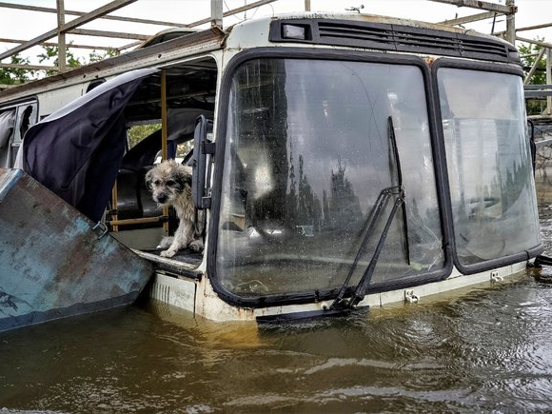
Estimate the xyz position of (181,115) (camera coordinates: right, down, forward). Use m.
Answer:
(-1.16, -1.12, 7.22)

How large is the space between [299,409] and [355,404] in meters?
0.28

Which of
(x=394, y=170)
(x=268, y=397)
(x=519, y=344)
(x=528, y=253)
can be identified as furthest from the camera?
(x=528, y=253)

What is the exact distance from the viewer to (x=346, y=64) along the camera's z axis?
399 cm

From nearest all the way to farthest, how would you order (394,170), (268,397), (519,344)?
(268,397) < (519,344) < (394,170)

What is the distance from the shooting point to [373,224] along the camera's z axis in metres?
3.99

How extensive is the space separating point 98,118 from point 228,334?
6.68 ft

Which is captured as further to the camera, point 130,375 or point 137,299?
point 137,299

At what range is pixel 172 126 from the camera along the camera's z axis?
7.29 metres

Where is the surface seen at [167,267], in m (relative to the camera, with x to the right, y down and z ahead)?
(-0.81, 0.45, 4.36)

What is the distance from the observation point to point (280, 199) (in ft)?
12.6

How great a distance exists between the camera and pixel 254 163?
3815 mm

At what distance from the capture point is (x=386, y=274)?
4109mm

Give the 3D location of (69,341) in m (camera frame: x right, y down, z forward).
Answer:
(-1.38, 0.90, 3.91)

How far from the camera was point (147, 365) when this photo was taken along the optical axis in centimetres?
347

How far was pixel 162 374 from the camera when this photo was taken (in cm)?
332

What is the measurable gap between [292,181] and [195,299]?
1027 millimetres

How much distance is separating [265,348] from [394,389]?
0.88 meters

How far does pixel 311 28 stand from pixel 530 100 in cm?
1272

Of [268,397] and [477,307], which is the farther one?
[477,307]

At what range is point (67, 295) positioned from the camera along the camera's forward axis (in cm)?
414

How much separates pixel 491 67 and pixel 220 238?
2647 millimetres

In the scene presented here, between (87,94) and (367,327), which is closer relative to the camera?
(367,327)
